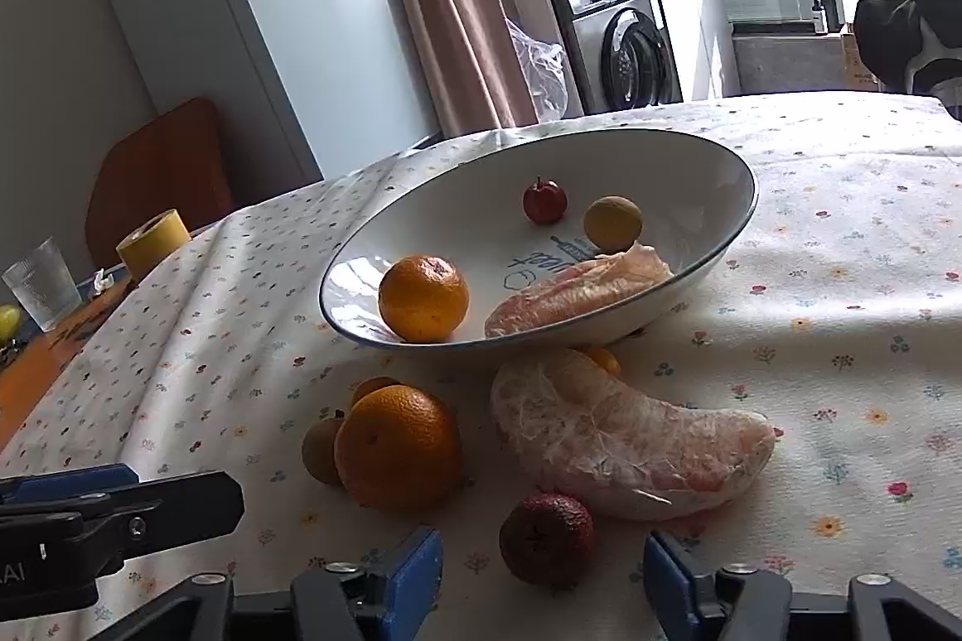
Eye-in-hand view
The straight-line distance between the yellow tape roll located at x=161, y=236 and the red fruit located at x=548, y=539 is twenty-three inches.
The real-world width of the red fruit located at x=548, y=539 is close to one inch.
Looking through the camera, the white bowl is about eleven inches away.
